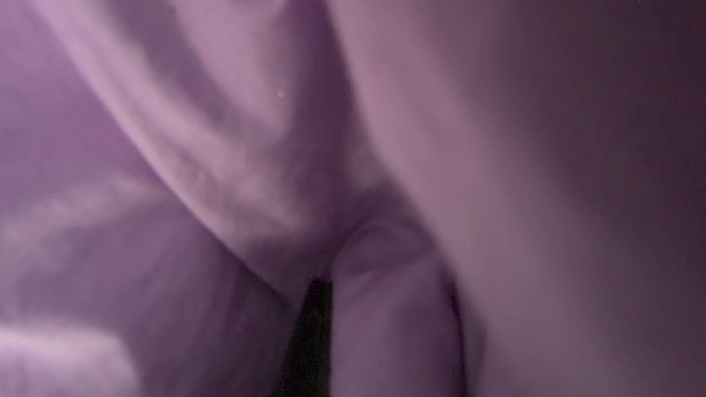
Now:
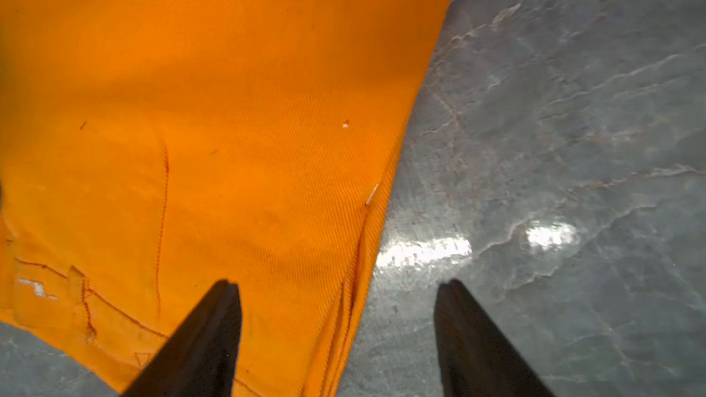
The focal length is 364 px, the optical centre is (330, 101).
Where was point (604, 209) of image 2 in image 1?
out of view
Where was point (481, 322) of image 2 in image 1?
on the gripper
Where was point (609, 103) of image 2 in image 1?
out of view
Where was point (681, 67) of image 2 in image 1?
out of view
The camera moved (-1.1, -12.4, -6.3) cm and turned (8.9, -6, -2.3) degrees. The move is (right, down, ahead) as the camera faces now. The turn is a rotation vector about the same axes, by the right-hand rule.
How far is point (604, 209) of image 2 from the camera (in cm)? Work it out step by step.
Same point in image 1: out of view, so can't triangulate
Estimated depth ≈ 15.1 cm
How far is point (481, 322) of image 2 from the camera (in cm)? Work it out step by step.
Same point in image 1: it moves with the camera, so can't triangulate
Estimated depth ≈ 7.7 cm
